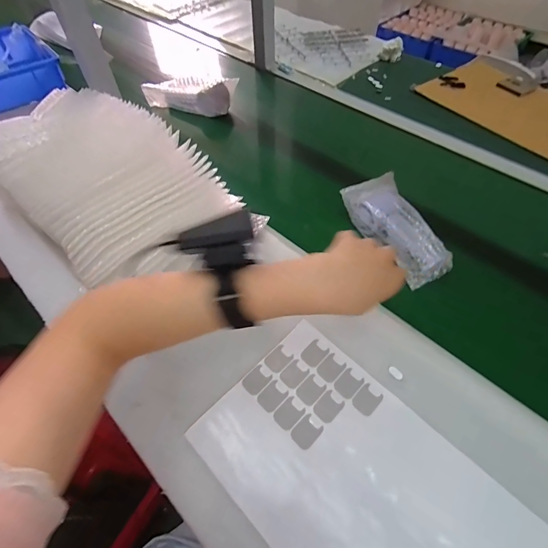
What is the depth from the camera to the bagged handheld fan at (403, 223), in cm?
50.5
